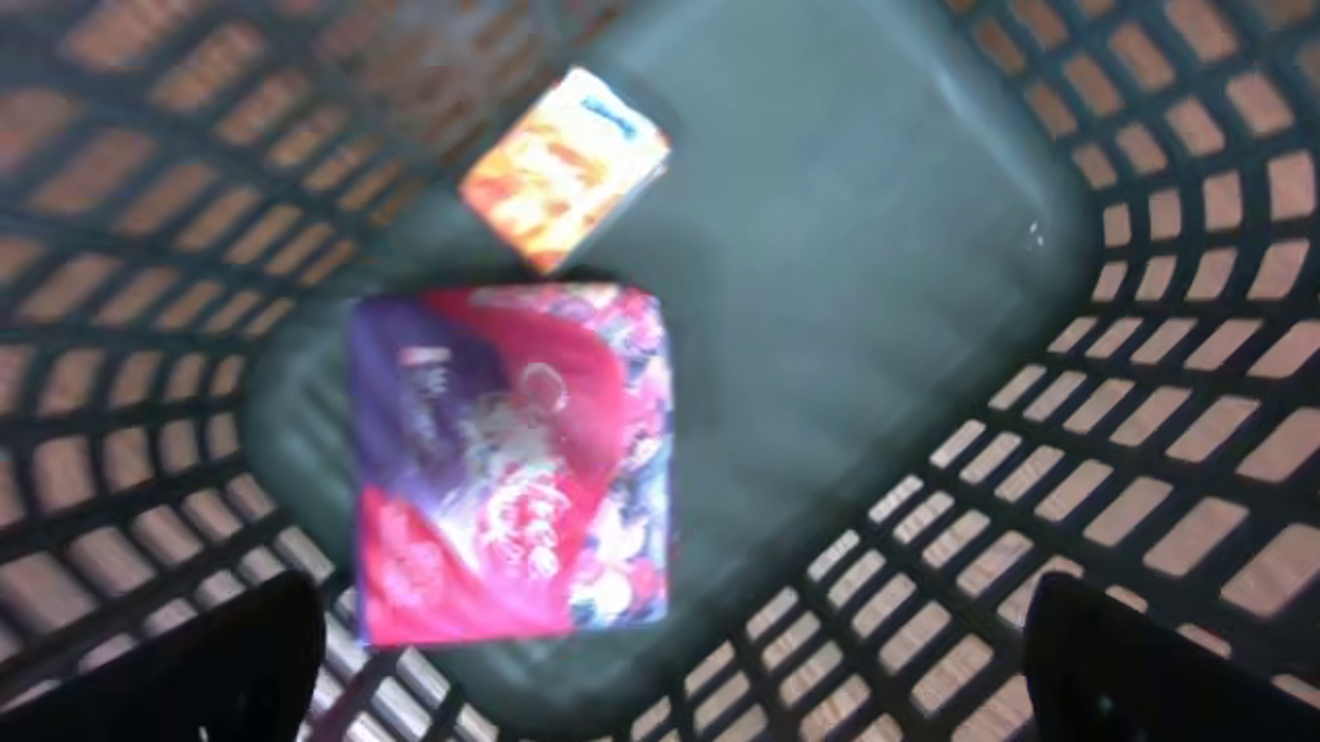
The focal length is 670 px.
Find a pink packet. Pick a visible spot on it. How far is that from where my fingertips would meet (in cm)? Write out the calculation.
Where the fingertips would meet: pixel (656, 609), depth ≈ 9.5 cm
Pink packet: pixel (512, 458), depth ≈ 24.0 cm
Forward = object depth - fingertip depth = 24.0 - 9.5 = 14.5 cm
Right of the fingertips ≈ -5.3 cm
Down from the fingertips ≈ -0.3 cm
Total distance = √(forward² + right² + down²) = √(14.5² + (-5.3)² + (-0.3)²) = 15.4 cm
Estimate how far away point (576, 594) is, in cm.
24.5
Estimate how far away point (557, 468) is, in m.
0.242
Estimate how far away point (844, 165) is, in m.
0.306
